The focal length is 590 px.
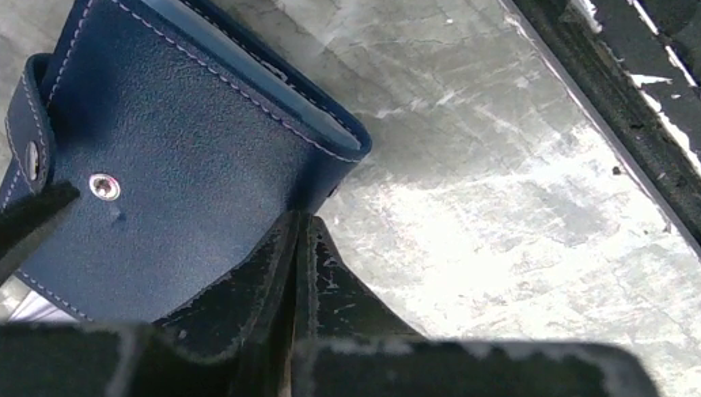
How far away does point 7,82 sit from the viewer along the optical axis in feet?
0.566

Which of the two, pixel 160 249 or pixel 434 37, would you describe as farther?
pixel 160 249

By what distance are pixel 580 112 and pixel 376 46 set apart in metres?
0.051

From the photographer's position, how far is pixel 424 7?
134 millimetres

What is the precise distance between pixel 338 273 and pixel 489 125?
6.4 cm

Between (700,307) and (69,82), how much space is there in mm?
171

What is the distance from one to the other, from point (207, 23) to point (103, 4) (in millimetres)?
24

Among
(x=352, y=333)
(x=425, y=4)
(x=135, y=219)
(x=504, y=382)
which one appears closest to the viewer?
(x=504, y=382)

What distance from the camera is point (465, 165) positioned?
0.152 meters

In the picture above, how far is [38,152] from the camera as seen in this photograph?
0.146 m

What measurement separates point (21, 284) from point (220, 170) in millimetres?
125

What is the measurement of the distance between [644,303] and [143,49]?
144 mm

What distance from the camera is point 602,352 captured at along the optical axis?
3.5cm

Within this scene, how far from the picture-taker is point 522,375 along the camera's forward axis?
3.3cm

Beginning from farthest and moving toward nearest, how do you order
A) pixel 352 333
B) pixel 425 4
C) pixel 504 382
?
pixel 425 4
pixel 352 333
pixel 504 382

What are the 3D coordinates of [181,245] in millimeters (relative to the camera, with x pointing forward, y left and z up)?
(161, 47, -13)

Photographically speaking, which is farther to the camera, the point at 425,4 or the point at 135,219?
the point at 135,219

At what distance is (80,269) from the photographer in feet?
0.565

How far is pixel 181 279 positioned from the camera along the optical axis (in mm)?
168

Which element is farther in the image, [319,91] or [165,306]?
[165,306]

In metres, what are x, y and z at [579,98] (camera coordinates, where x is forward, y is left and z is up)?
(0.137, -0.053, 0.023)

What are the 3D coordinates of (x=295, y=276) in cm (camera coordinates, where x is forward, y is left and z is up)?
(10.3, 1.0, -1.3)

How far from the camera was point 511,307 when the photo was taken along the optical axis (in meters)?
0.171
